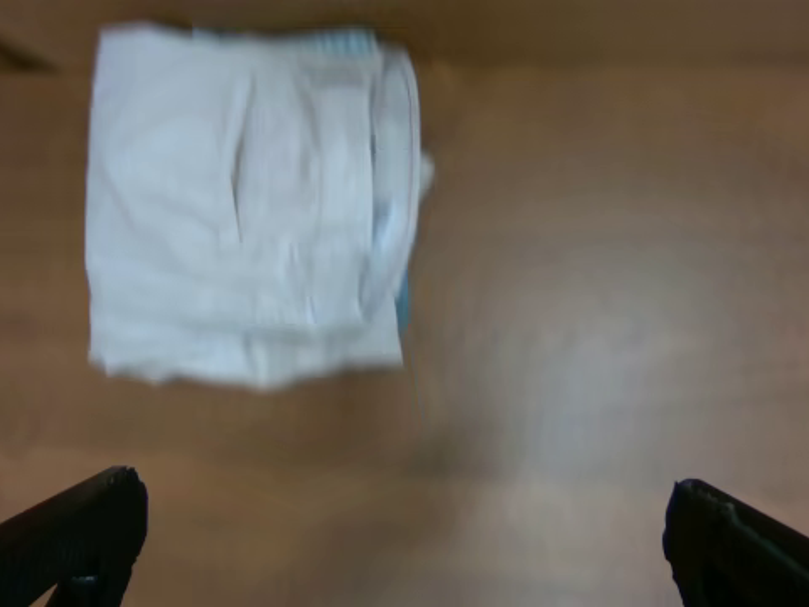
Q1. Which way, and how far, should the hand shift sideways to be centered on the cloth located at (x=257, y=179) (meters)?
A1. For the cloth located at (x=257, y=179): 0.12 m left.

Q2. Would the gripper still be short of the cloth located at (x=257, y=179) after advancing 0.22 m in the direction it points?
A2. yep

